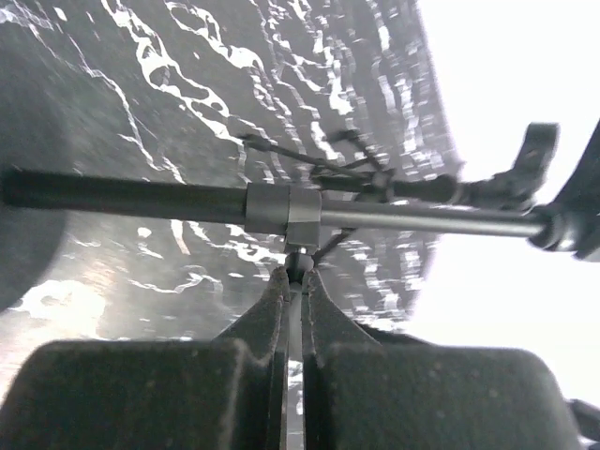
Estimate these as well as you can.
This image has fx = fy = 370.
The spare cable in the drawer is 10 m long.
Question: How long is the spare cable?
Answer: 10 m

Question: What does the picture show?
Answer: A black two-fingered gripper points toward dark poles with a collar joint, above a dark surface with white marble-like veins.

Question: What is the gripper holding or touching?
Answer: Nothing clearly visible

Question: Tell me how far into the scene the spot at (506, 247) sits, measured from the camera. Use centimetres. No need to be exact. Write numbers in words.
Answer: Sixty-five centimetres.

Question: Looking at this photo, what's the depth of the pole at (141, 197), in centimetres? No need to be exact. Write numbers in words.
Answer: Fourteen centimetres.

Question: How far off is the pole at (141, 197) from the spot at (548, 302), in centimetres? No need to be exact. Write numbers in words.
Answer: Sixty-four centimetres.

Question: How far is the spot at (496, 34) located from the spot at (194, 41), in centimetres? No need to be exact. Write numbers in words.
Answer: Fifty centimetres.

